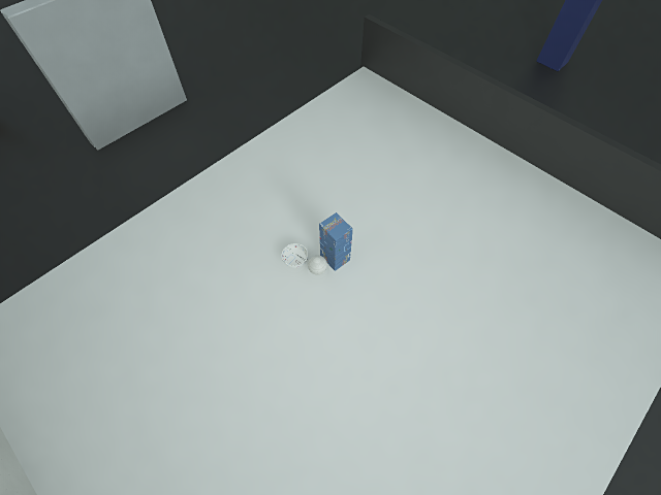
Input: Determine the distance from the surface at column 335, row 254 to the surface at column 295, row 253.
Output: 12 centimeters
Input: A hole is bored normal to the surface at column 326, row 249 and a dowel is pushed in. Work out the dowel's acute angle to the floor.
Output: 0 degrees
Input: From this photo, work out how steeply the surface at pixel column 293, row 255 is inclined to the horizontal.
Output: 1 degree
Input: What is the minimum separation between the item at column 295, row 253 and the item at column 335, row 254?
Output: 3 centimeters
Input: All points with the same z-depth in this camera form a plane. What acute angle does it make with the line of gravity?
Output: 58 degrees
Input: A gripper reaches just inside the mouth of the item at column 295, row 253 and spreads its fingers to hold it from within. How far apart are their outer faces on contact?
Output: 6 centimeters
